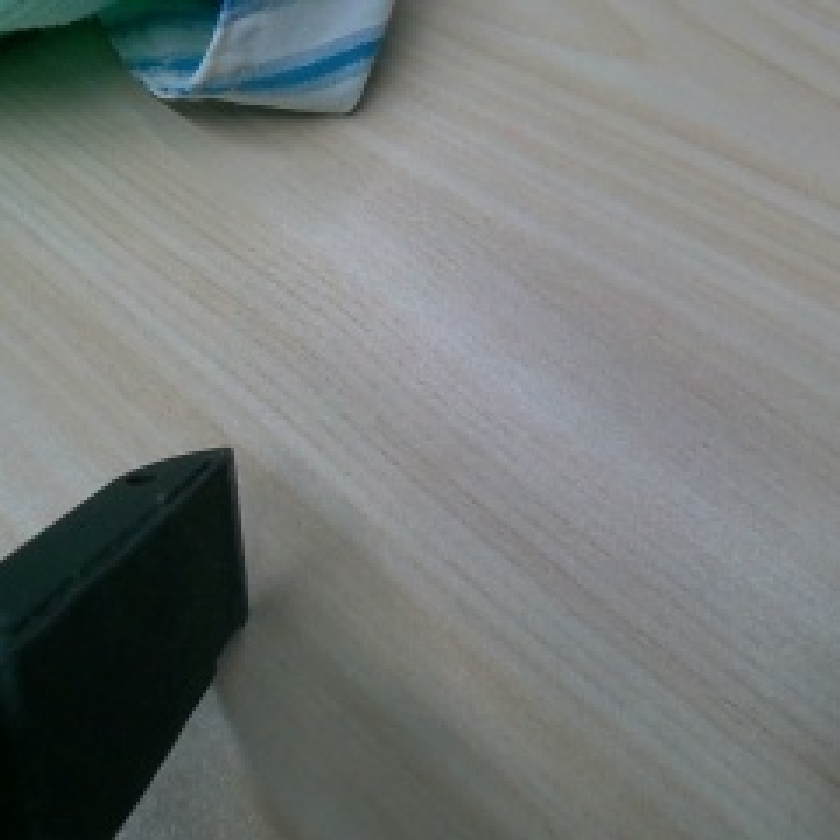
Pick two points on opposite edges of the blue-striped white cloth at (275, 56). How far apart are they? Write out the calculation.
Real size ≈ 4.5 cm
Endpoints: (124, 56), (372, 56)
Apparent size = 372 - 124 = 248 px
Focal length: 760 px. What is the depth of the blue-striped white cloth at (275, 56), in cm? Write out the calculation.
Distance = focal length · real size / apparent size = 760 · 4.5 / 248 = 13.8 cm
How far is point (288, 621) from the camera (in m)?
0.098
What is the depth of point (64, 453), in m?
0.109
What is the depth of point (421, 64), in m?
0.145
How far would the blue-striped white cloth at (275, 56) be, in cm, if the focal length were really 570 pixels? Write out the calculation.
Distance = focal length · real size / apparent size = 570 · 4.5 / 248 = 10.3 cm
